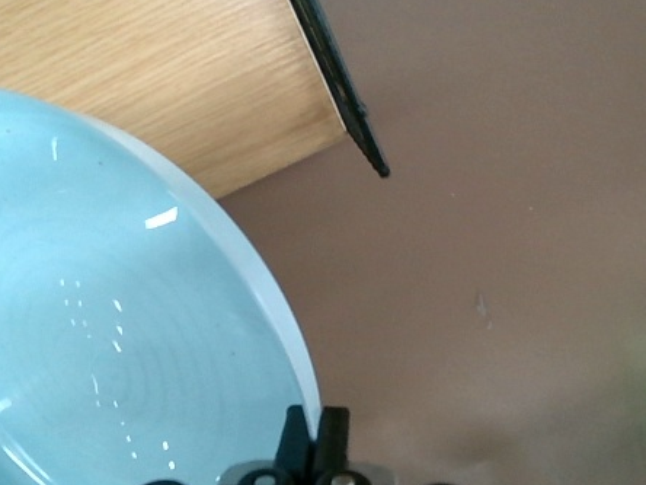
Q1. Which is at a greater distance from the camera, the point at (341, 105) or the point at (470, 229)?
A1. point at (470, 229)

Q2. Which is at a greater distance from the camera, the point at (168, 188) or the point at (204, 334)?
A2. point at (204, 334)

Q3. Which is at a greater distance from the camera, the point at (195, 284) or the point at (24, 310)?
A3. point at (24, 310)

